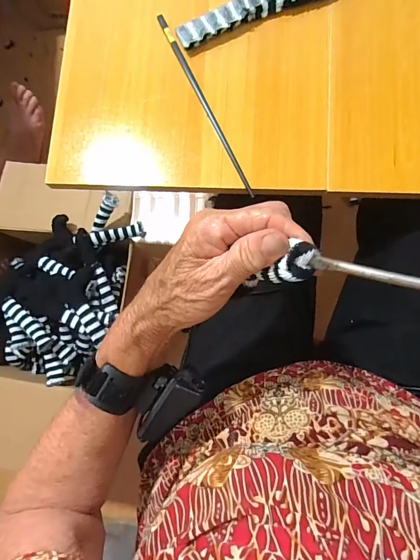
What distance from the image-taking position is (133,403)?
275 mm

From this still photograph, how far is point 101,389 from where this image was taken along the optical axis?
254 millimetres

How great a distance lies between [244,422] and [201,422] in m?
0.051

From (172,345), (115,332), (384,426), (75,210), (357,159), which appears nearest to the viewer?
(115,332)

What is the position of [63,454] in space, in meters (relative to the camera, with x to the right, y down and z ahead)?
(-0.113, 0.133, 0.261)

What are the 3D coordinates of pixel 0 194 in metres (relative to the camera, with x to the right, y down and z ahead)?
(-0.407, -0.166, 0.663)

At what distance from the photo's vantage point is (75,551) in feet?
0.769

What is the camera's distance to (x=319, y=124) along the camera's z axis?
348 millimetres

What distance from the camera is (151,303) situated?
0.754 feet

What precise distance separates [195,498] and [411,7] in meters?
0.503

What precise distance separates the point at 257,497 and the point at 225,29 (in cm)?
43.4

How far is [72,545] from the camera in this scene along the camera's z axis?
0.238 meters

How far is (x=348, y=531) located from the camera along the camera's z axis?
0.652 ft

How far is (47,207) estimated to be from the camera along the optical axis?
676 mm

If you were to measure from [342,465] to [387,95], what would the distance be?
1.139ft

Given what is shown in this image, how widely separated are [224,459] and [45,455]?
0.139 metres

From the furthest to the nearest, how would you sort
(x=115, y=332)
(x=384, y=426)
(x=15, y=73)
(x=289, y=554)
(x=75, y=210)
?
(x=15, y=73) > (x=75, y=210) > (x=384, y=426) > (x=115, y=332) > (x=289, y=554)

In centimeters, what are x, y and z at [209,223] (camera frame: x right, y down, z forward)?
(0.0, -3.5, 21.2)

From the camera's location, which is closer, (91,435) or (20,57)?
(91,435)

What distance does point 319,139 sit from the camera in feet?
1.137

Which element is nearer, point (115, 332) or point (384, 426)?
point (115, 332)

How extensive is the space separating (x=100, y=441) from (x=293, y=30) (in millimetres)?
444

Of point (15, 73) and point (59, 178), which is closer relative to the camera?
point (59, 178)
